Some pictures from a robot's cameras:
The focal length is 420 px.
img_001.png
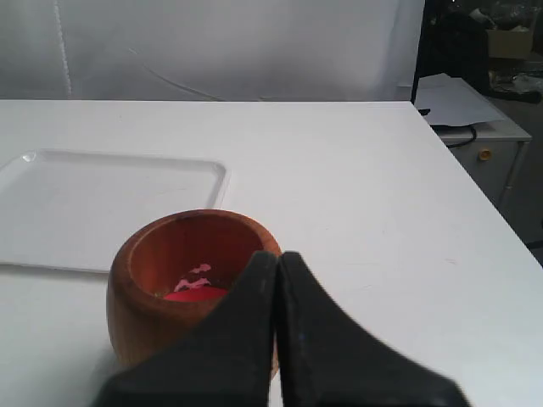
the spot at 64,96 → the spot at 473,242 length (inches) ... 28
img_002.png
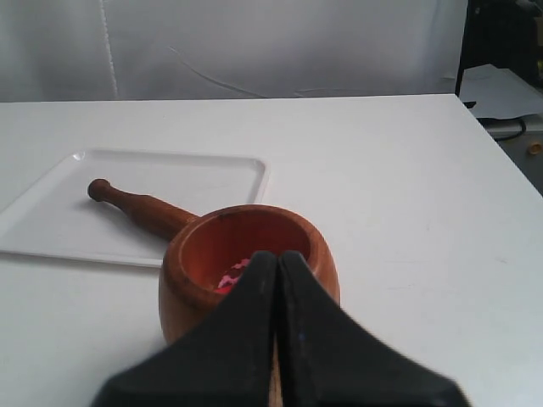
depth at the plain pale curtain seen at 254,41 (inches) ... 29
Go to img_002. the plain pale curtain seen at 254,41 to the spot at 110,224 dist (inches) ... 18
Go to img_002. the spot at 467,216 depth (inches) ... 17
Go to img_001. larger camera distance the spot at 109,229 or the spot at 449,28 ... spot at 449,28
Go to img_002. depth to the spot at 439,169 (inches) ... 20
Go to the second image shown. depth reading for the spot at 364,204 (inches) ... 18
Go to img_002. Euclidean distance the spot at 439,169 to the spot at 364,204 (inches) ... 5
